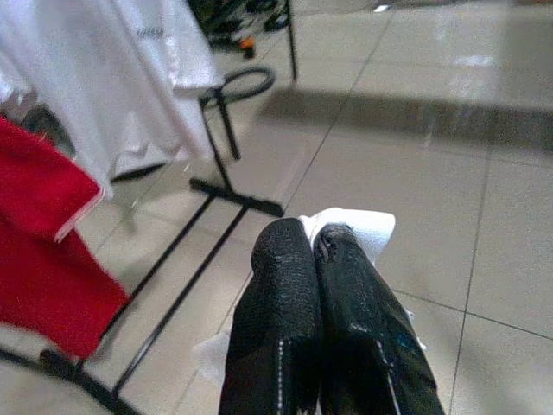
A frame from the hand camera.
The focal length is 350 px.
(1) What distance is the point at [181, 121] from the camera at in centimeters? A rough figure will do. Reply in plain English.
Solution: About 80 cm from the camera.
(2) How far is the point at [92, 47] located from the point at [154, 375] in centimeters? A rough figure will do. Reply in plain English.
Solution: Approximately 72 cm.
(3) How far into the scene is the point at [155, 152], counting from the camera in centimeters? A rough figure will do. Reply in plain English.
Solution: Somewhere near 85 cm.
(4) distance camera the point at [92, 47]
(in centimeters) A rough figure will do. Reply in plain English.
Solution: It's 67 cm away.
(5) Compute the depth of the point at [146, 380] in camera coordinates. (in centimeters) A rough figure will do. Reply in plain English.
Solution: Roughly 82 cm.
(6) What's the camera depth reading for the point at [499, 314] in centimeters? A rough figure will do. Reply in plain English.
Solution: The depth is 80 cm.
